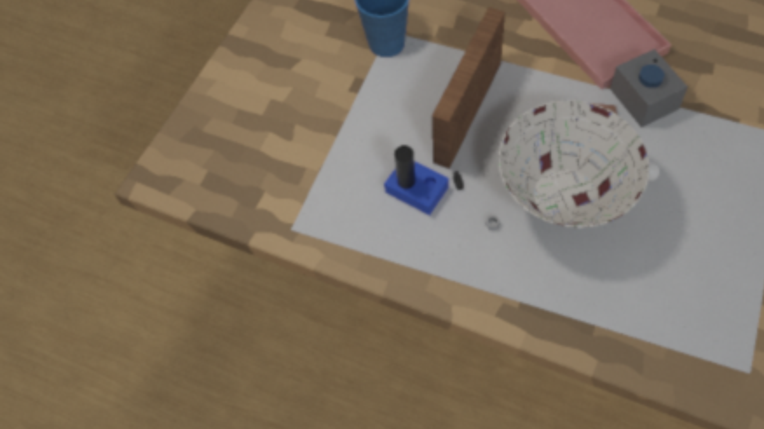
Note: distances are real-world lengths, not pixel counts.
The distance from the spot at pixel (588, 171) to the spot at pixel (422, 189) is 209 mm.
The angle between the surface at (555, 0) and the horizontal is 0°.
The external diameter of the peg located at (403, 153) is 24 mm.
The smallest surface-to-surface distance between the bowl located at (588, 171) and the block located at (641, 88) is 70 mm.
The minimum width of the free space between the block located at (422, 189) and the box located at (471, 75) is 19 mm.
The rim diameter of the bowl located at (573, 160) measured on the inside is 170 mm.
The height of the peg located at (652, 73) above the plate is 10 mm.
